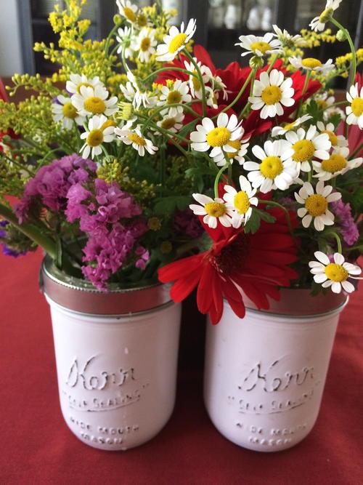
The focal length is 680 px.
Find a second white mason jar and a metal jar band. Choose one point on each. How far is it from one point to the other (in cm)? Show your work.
Second white mason jar: at (271, 369), depth ≈ 46.1 cm
Metal jar band: at (98, 298), depth ≈ 43.3 cm
Offset across the image ≈ 12.4 cm
Depth offset = 46.1 - 43.3 = 2.8 cm
Straight-line distance = √(offset across the image² + depth offset²) = √(12.4² + 2.8²) = 12.7 cm
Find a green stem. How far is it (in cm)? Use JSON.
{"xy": [351, 50], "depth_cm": 38.6}
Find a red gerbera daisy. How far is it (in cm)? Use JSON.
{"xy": [237, 268], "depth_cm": 39.6}
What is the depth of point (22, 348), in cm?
58.2
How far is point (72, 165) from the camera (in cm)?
40.9
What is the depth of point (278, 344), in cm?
45.3
